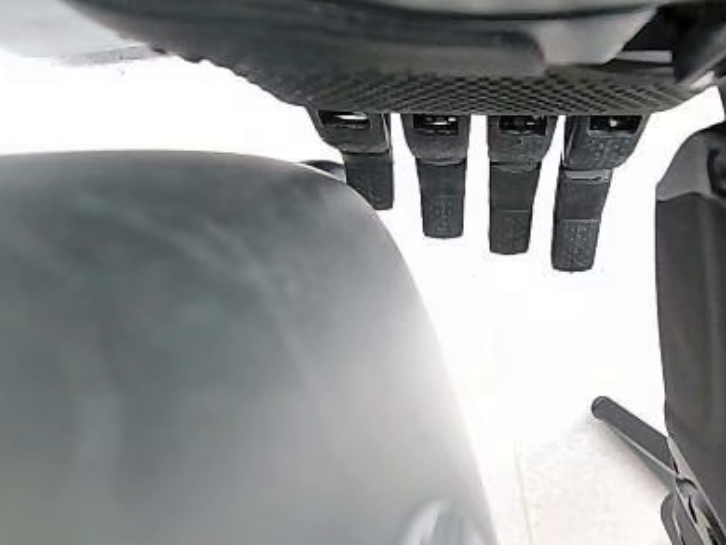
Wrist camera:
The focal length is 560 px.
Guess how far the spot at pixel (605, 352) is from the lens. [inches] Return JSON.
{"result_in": 27.6}
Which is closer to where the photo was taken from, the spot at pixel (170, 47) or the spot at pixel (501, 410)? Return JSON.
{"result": "spot at pixel (170, 47)"}
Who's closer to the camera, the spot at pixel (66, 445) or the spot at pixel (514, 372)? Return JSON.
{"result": "spot at pixel (66, 445)"}
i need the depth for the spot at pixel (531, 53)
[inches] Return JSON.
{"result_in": 2.3}
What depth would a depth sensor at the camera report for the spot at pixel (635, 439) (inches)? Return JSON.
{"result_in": 25.8}
